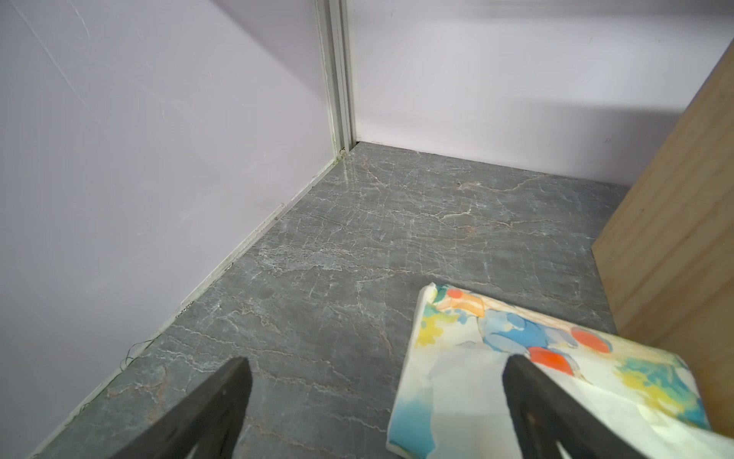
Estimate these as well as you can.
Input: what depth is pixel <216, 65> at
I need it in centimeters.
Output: 26.2
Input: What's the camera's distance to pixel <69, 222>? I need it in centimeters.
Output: 18.2
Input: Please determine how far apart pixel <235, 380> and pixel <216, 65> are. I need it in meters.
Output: 0.290
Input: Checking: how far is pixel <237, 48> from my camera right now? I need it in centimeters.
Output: 28.0
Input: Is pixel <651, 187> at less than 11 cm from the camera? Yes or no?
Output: No.
